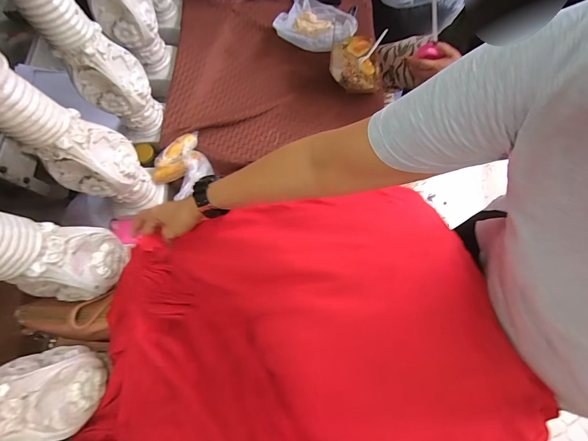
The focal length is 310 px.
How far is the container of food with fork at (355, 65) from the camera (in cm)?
91.9
